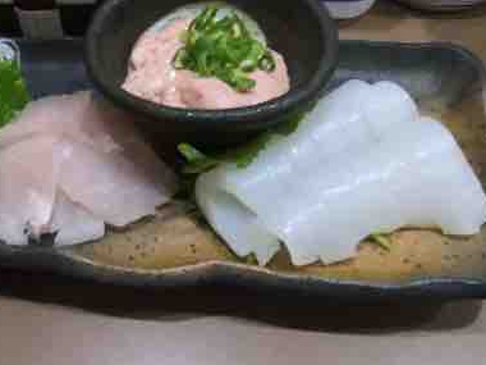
Where along the depth axis is the rectangular ceramic plate, counting from the camera, in mm? Answer in JSON. -> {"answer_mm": 264}
What's the as-the-crow-flies distance from the rectangular ceramic plate at column 195, row 241 to the white fish sashimi slice at column 381, row 195, in mm? Answer in JSON. -> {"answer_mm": 63}
Not the pixel distance, the real one: how far is point column 32, row 296 from point column 461, row 350, in mm? Answer in JSON. -> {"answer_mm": 141}
